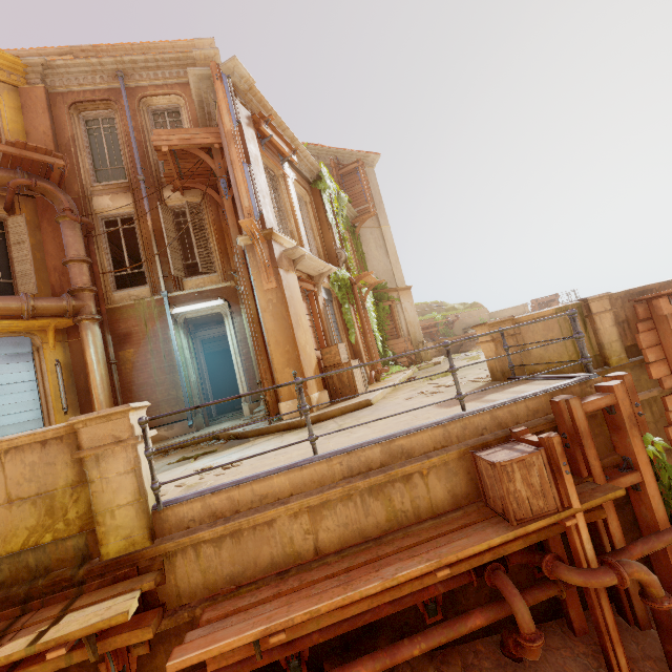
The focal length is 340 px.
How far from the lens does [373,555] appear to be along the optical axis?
11.8ft

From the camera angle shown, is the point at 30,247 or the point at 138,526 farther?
the point at 30,247

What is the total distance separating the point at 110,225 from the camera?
1312 cm

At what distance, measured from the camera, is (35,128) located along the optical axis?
10.9 m

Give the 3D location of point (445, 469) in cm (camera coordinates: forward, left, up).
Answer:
(412, -135, -164)

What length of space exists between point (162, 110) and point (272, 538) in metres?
14.7

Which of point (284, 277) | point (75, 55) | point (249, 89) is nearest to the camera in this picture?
point (284, 277)

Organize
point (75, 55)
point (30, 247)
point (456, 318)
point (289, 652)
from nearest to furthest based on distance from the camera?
point (289, 652)
point (30, 247)
point (75, 55)
point (456, 318)

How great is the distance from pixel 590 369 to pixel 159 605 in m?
6.05

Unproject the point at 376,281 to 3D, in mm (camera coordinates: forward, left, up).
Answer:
(15859, -1908, 2552)

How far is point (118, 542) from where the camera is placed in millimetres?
3471

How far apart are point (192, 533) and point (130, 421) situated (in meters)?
1.37

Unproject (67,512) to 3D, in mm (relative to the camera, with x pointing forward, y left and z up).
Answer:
(3521, 2812, -1854)

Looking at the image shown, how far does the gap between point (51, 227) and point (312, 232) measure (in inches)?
335

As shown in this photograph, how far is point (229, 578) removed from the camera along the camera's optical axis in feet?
11.8

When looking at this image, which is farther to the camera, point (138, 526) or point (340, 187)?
point (340, 187)

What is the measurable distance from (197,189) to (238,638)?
41.3ft

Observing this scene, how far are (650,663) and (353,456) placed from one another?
12.5 ft

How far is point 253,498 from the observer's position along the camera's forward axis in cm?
382

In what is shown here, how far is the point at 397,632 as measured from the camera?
376 centimetres

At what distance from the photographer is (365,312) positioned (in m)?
16.1

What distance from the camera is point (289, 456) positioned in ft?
15.3

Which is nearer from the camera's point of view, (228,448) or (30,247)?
(228,448)
